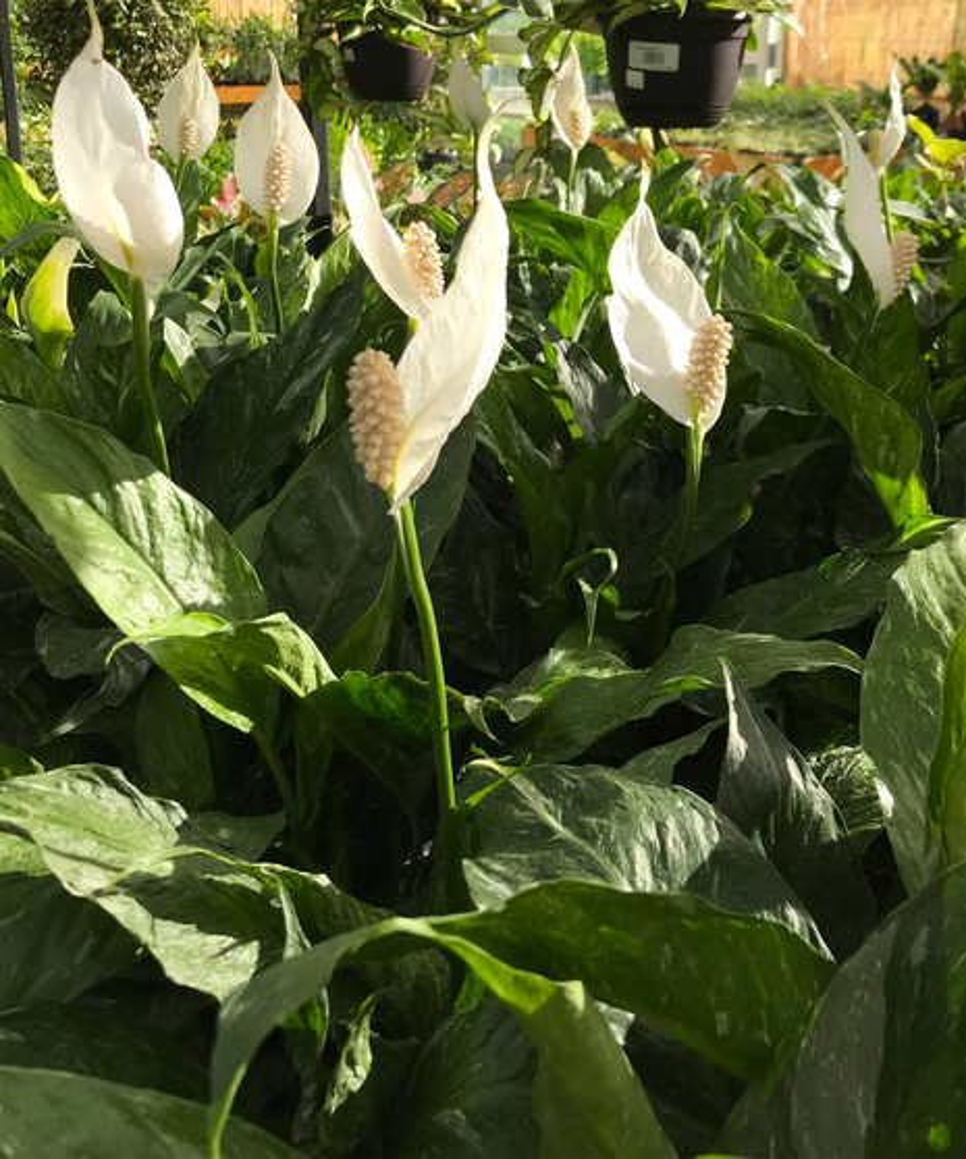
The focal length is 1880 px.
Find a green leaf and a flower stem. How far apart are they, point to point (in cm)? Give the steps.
Green leaf: at (566, 1014), depth ≈ 73.1 cm
Flower stem: at (435, 707), depth ≈ 89.0 cm
Difference in the image plane ≈ 12.2 cm
Depth difference = 89.0 - 73.1 = 15.9 cm
Total distance = √(difference in the image plane² + depth difference²) = √(12.2² + 15.9²) = 20.0 cm
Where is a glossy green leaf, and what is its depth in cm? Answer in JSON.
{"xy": [615, 840], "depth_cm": 88.8}
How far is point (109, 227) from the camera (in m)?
0.977
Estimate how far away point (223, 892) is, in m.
0.891
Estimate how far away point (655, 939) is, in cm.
77.3
